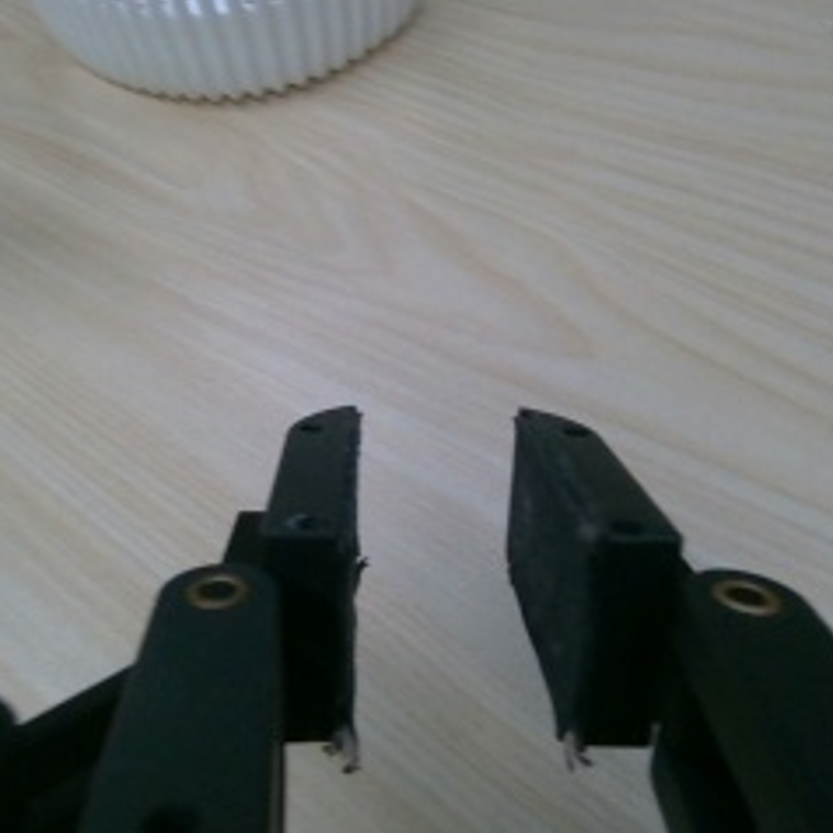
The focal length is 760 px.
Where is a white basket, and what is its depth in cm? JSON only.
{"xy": [173, 43], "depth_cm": 22.8}
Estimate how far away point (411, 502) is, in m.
0.17
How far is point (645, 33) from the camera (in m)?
0.25
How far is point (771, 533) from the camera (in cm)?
15.3
